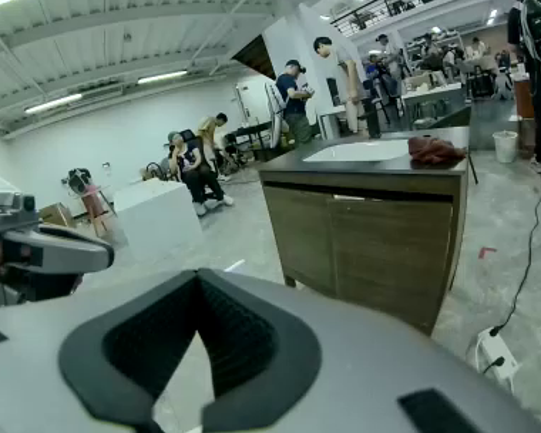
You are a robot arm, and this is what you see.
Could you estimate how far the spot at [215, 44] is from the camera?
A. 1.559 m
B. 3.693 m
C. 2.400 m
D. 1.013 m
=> B. 3.693 m
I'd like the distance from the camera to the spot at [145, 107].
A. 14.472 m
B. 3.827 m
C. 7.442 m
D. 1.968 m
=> B. 3.827 m
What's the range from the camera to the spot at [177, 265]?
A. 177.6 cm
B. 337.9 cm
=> A. 177.6 cm
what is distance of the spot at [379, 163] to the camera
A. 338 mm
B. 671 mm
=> B. 671 mm
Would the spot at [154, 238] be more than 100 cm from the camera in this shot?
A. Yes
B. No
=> A. Yes
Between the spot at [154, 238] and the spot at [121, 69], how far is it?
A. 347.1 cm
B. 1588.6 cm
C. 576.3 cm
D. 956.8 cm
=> A. 347.1 cm
